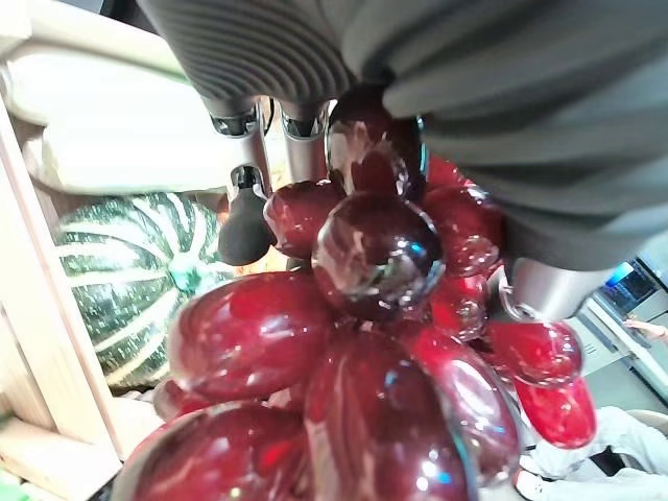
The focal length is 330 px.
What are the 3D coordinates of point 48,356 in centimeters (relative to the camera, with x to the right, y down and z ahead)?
(-25.5, 7.5, 28.6)

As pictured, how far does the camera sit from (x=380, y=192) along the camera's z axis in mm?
75

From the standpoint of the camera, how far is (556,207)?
0.208 feet

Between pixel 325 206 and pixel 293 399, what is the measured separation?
56mm

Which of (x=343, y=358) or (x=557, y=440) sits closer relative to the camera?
(x=343, y=358)

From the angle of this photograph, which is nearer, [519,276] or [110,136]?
[519,276]

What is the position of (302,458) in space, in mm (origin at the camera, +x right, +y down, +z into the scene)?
(-8, 38, 67)

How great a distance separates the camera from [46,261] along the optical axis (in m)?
0.251

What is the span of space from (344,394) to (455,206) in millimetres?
58

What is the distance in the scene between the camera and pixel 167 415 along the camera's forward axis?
0.100 metres

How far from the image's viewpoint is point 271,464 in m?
0.066

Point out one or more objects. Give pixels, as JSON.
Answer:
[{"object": "grapes", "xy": [346, 347]}]

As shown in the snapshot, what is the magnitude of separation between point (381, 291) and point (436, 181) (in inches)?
2.36

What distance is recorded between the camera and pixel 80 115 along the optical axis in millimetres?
290

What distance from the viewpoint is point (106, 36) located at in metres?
0.292

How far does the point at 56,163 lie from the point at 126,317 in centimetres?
15.4

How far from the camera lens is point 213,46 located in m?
0.069
